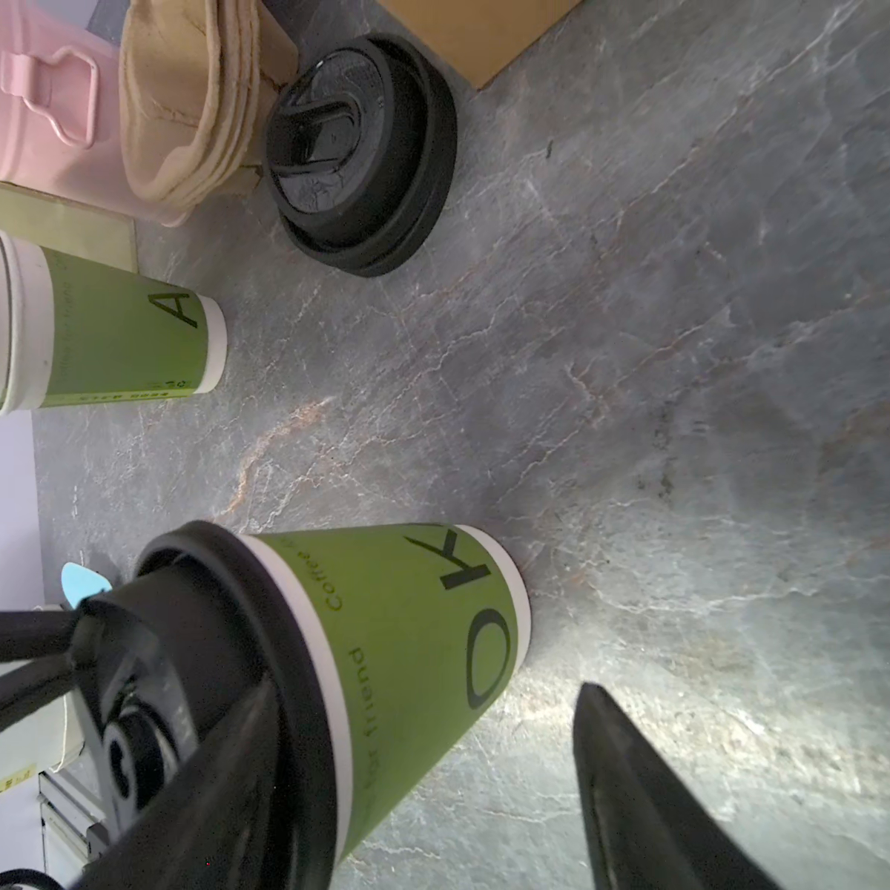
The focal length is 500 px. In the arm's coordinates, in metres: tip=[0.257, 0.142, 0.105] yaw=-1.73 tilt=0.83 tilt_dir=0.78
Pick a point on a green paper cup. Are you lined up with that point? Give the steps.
Green paper cup: at (400, 655)
Going straight down, the gripper lands at: (607, 586)
Error right in the picture ≈ -0.022 m
Error up in the picture ≈ -0.002 m
Picture right, in the arm's axes = (cos(yaw), sin(yaw)) = (cos(-1.73), sin(-1.73)) = (-0.159, -0.987)
Picture up, in the arm's axes = (-sin(yaw), cos(yaw)) = (0.987, -0.159)
Move = error right × picture right + error up × picture up = -0.022 × (-0.159, -0.987) + (-0.002) × (0.987, -0.159) = (0.002, 0.022) m
New position = tip + move = (0.257, 0.142) + (0.002, 0.022) = (0.259, 0.164) m
Distance to move = √(0.002² + 0.022²) = 0.022 m
Lined up (within 0.02 m)? 0.022 ≥ 0.02, so no
